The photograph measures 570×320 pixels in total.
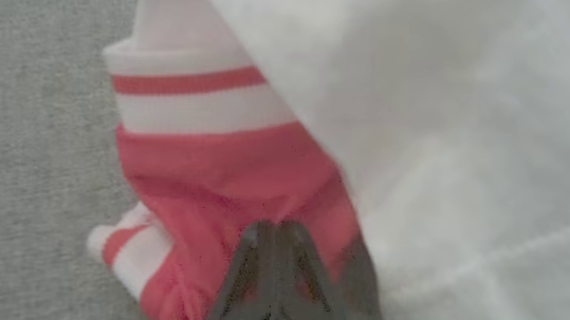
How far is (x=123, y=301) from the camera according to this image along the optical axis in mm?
108

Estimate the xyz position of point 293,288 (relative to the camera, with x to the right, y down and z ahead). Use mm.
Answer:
(1, 21, 82)

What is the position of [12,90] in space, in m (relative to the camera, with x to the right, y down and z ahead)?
(-0.076, -0.019, 0.142)

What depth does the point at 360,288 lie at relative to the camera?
11.0cm

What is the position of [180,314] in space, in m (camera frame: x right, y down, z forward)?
(-0.020, 0.030, 0.097)

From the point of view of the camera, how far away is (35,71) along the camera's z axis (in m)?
0.146

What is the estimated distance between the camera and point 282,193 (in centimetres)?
10.7

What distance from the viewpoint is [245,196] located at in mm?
106

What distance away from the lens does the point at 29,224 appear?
11.8 cm

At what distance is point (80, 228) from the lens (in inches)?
4.61

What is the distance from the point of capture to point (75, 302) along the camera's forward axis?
0.352 ft

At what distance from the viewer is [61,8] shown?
162mm
